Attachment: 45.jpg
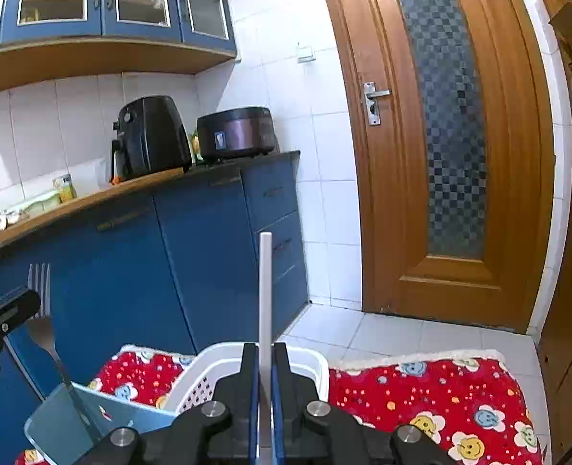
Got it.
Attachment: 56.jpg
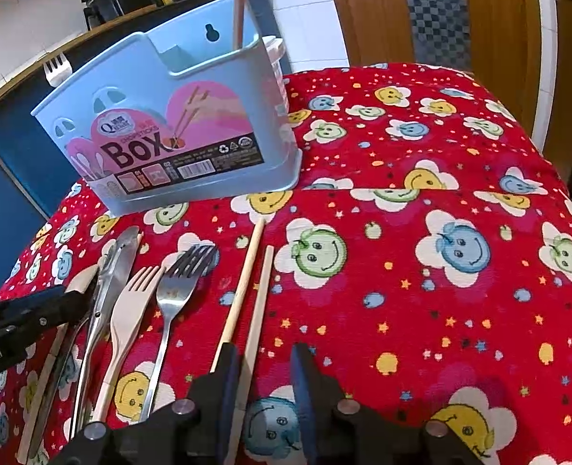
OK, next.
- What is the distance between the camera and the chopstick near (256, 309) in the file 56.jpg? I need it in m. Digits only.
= 0.134
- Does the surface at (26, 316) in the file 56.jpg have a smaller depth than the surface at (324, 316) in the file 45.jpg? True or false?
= True
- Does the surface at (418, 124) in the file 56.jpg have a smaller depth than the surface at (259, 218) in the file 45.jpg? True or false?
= True
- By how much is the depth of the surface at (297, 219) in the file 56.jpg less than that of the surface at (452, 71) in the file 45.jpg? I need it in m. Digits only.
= 0.721
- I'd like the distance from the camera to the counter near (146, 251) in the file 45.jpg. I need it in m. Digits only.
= 0.672
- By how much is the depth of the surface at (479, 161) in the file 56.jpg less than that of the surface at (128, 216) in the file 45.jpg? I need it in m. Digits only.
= 0.442
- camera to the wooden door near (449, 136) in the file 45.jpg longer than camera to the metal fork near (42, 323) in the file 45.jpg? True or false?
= True
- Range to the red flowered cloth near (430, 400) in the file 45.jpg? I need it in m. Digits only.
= 0.249
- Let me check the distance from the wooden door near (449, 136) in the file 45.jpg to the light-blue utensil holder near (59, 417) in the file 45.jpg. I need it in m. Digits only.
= 1.279
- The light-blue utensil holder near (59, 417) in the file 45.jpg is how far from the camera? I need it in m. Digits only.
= 0.136
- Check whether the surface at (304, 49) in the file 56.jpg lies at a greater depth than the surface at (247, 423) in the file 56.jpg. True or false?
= True
